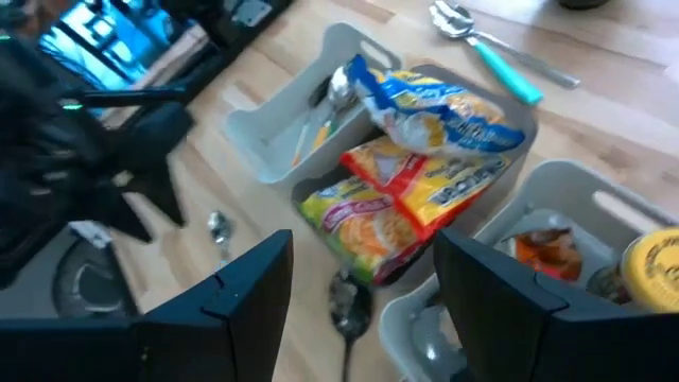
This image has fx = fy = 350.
- in my own camera frame should I move up or down so I'm pointing straight at the black spoon seen at column 350, row 293
Tell me briefly.
- Direction: down.
- Q: fingertip offset to the yellow lid seen at column 649, row 265 in gripper frame? Use a full sentence.
- The yellow lid seen at column 649, row 265 is 13.5 centimeters to the right, 3.4 centimeters down and 3.9 centimeters forward.
- Would a 40 centimeters advance of the TCP along its approach vector fall short of the black spoon seen at column 350, row 293?
- No.
